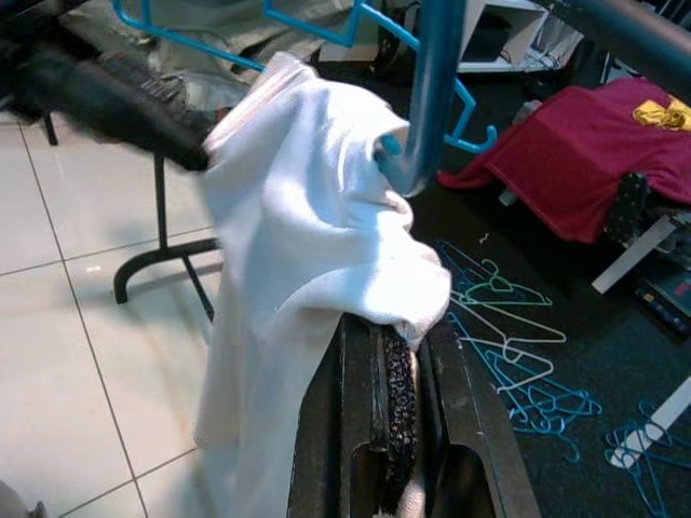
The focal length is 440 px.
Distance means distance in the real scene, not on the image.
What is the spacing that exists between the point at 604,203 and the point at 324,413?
1.32 m

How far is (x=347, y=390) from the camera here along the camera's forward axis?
70 millimetres

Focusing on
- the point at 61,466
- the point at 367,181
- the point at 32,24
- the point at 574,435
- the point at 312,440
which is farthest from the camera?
the point at 574,435

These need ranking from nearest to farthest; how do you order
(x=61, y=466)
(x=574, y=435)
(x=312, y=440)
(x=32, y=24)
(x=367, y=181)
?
(x=312, y=440), (x=367, y=181), (x=32, y=24), (x=61, y=466), (x=574, y=435)

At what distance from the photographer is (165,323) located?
1.02 m

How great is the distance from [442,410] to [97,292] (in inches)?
44.56

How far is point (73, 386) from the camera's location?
2.919 ft

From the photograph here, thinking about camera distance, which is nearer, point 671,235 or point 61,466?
point 61,466

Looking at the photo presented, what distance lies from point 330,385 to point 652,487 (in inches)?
50.86

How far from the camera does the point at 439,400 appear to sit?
2.78 inches

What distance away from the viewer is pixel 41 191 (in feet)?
3.85

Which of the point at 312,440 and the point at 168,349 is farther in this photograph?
the point at 168,349

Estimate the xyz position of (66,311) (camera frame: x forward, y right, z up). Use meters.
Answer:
(0.981, -0.630, -0.126)

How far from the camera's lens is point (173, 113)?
7.47 inches

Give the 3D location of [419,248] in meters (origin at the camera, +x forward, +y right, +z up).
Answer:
(0.098, 0.017, 0.002)

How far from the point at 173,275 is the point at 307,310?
3.565 ft

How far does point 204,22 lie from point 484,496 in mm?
626

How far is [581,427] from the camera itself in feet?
3.51

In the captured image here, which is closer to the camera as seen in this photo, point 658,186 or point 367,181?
point 367,181

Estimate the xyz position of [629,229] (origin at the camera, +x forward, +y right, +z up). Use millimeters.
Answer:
(1092, 719, 66)

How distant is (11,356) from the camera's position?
2.934ft

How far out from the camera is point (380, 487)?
0.07 metres

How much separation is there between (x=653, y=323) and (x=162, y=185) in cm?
147.6
